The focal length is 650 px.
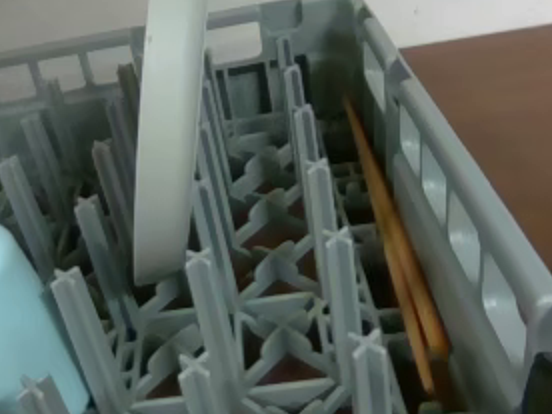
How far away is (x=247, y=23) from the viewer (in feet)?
1.551

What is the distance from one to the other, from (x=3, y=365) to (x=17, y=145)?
28.3cm

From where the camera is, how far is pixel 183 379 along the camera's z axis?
0.206 metres

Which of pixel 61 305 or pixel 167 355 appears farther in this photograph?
pixel 167 355

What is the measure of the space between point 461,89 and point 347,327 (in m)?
0.323

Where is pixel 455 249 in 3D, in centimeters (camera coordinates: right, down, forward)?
(7.4, 1.7, 28.1)

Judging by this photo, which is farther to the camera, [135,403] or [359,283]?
[359,283]

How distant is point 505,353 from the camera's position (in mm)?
237

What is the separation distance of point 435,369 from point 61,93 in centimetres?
33.9

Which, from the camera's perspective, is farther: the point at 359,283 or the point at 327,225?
the point at 359,283

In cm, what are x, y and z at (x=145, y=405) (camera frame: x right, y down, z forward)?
(-6.0, 9.0, 29.8)

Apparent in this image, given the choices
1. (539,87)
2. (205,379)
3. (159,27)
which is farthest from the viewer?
(539,87)

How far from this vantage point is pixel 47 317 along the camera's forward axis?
26.3 centimetres

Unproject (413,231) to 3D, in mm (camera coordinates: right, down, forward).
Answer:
(68, 12, 338)

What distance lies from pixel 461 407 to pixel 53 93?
36.1 cm

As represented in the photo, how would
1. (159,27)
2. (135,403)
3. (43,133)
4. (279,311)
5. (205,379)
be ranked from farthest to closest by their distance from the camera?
(43,133) → (279,311) → (135,403) → (159,27) → (205,379)

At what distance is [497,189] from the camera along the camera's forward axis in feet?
1.389

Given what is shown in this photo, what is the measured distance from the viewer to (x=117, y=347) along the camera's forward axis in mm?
341

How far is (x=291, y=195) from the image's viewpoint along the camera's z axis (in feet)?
1.384

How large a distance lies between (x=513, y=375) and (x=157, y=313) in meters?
0.182

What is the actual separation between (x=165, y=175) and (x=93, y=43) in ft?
0.839

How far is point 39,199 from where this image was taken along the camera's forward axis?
463 millimetres

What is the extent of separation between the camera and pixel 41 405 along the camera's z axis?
0.692 ft
